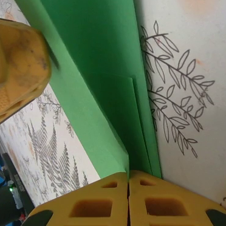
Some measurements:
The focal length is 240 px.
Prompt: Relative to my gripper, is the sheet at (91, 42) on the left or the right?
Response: My answer: left.

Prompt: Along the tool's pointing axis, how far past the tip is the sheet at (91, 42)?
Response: 16 mm ahead.

